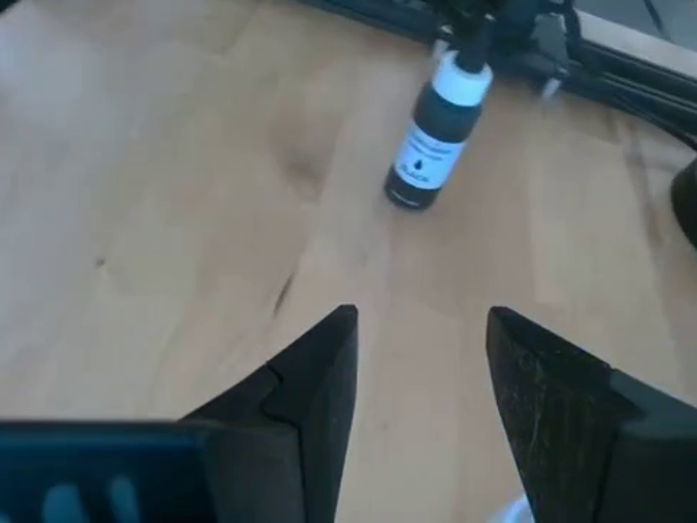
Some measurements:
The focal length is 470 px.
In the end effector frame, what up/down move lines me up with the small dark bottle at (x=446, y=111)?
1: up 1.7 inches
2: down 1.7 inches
1: up 1.7 inches
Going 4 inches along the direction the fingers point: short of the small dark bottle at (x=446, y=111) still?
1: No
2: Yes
2: Yes
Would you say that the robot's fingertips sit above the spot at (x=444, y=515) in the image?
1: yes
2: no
1: yes
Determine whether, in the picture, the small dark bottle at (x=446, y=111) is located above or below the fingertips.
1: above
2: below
1: above
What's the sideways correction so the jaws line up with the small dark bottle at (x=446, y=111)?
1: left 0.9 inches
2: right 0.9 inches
2: right 0.9 inches
